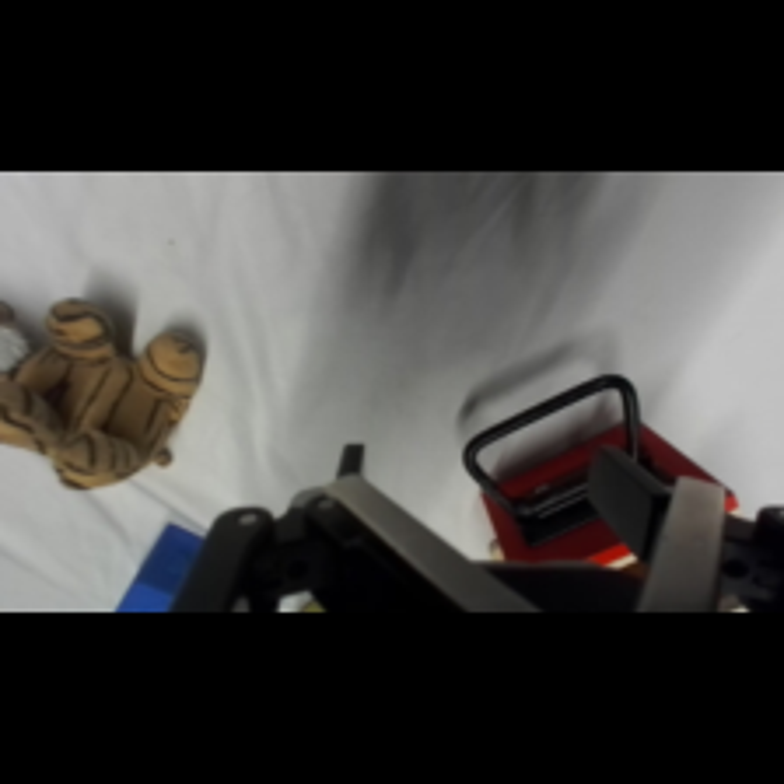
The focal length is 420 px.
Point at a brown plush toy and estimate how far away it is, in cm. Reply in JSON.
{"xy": [96, 393], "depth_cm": 22.9}
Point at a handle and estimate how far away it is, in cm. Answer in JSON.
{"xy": [558, 425], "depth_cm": 29.6}
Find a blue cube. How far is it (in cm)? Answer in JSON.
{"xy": [166, 568], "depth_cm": 28.3}
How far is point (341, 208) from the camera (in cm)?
23.0
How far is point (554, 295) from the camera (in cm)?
25.8
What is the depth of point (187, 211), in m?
0.226
